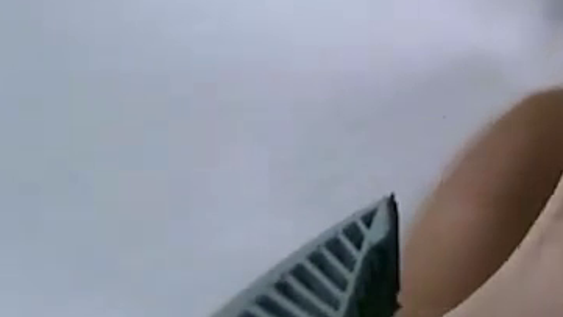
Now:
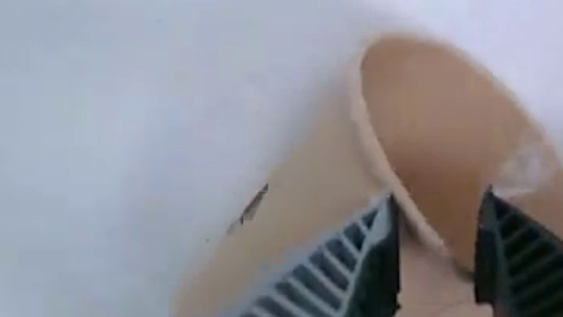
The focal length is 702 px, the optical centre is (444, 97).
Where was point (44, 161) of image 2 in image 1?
[272, 64]
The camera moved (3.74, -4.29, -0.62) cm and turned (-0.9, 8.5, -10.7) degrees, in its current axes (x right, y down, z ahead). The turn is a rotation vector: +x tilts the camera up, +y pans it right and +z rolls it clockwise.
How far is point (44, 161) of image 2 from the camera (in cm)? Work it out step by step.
In image 1: (272, 64)
Lens distortion: small
Corrected for the turn = (272, 64) rotated by (0.9, -8.5, 10.7) degrees = (168, 8)
Disparity in y = 8 - 161 = -153 px
Pixels from centre = 8 - 97 = -89 px
Depth = (focal length · move down - pixels from centre · move ahead) / disparity = (702 · (-4.29) - (-89) · (-0.62)) / (-153) = (-3011.58 - 55.18) / (-153) = -3066.76 / (-153) = 20.0 cm
